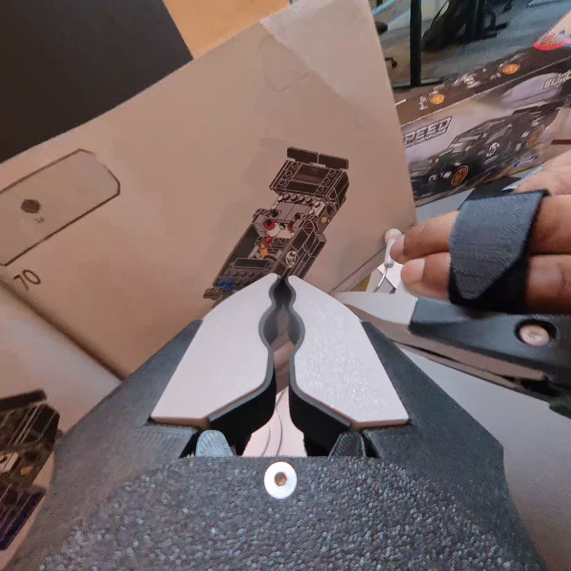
the surface at x=350, y=155 → the surface at x=204, y=64 length: 0.076 metres.
the surface at x=204, y=64 distance from viewpoint: 0.106 metres.
more remote of the surface at x=447, y=374 and the surface at x=133, y=187: The surface at x=447, y=374.
far object the surface at x=350, y=155 vs the surface at x=259, y=315: The surface at x=350, y=155.
